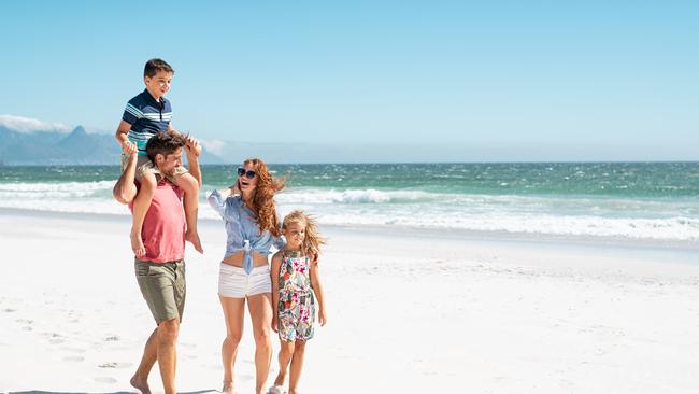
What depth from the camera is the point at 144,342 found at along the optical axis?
5406 mm

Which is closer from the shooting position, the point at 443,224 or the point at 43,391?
the point at 43,391

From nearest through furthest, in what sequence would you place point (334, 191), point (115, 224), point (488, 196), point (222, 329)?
1. point (222, 329)
2. point (115, 224)
3. point (488, 196)
4. point (334, 191)

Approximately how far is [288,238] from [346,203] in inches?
951

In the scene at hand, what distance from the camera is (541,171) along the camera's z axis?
68625 mm

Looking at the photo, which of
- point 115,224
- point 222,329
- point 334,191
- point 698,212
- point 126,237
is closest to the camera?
point 222,329

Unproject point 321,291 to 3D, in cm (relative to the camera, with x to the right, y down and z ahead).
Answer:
(-17, 55, 405)

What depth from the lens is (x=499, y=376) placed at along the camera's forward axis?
15.6ft

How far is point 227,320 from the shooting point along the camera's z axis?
401 centimetres

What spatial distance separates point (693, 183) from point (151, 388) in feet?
145

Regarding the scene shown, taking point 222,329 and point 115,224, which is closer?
point 222,329

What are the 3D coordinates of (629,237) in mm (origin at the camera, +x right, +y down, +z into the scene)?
(6067, 873, 15094)

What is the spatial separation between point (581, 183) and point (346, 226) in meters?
29.4

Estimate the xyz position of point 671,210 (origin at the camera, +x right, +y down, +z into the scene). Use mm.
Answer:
(11236, 469, 24312)

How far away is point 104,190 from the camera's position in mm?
38094

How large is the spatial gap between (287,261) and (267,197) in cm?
38

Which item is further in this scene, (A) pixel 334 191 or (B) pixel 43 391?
(A) pixel 334 191

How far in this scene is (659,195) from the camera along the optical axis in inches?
1284

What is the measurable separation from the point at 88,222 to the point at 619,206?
19.0 metres

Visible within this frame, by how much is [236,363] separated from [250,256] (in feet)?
4.17

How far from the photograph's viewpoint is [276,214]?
412 centimetres

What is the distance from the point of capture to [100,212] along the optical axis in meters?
22.1

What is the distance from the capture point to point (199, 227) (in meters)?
16.1
